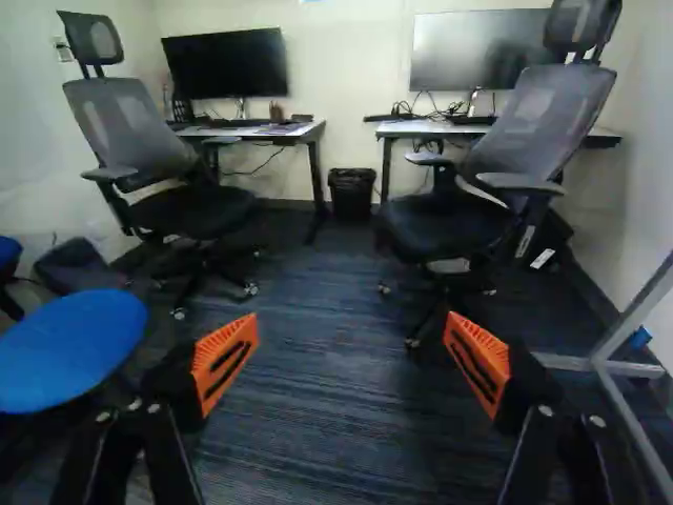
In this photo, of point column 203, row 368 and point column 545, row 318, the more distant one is point column 545, row 318.
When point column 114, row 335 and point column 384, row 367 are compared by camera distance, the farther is point column 384, row 367.
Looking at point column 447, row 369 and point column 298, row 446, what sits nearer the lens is point column 298, row 446.
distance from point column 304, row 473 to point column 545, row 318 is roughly 128.5 cm
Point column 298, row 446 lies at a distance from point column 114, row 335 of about 64.7 cm.
